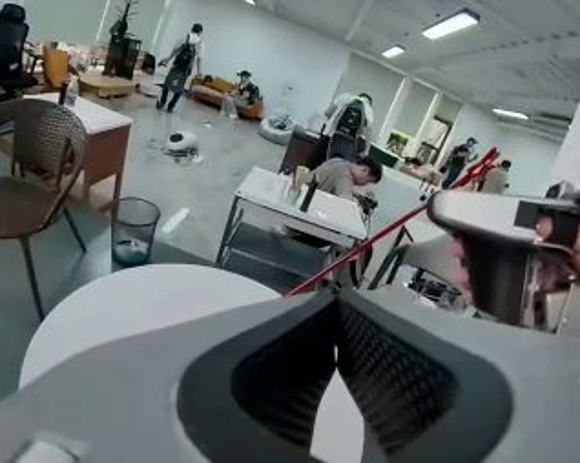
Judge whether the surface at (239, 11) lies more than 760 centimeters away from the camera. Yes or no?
No.
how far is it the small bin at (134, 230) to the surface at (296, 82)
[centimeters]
~434.5 centimeters
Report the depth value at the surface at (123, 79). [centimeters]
The depth is 391.6 centimeters.
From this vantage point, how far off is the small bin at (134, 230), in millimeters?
Looks like 1245 millimeters.
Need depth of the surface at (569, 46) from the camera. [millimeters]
That's 1398 millimeters.
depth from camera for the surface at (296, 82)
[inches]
179.0 inches or so.
